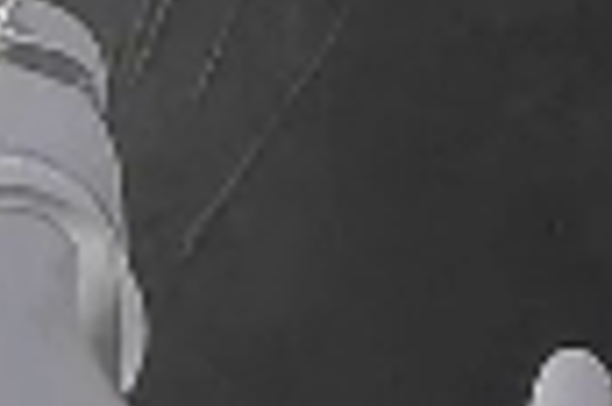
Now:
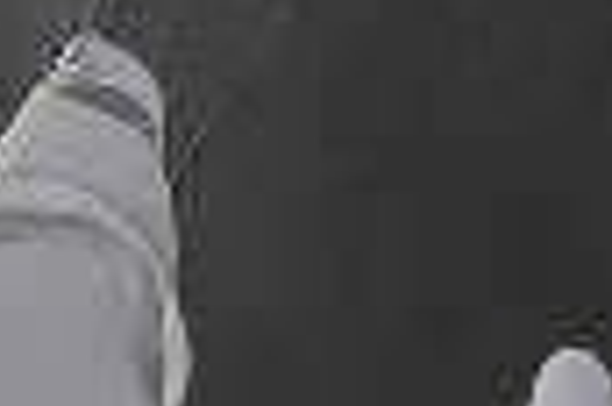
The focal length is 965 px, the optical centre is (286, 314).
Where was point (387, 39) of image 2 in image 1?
[439, 67]
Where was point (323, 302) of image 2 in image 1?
[373, 333]
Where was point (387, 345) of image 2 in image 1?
[438, 377]
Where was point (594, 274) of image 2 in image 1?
out of view
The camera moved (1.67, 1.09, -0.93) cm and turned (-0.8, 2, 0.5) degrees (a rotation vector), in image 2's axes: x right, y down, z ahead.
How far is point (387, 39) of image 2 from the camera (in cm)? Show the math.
In image 1: (439, 67)
Lens distortion: too large to triangulate
Estimated depth ≈ 104.7 cm
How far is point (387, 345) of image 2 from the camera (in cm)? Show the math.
In image 1: (438, 377)
Lens distortion: too large to triangulate
Estimated depth ≈ 99.0 cm
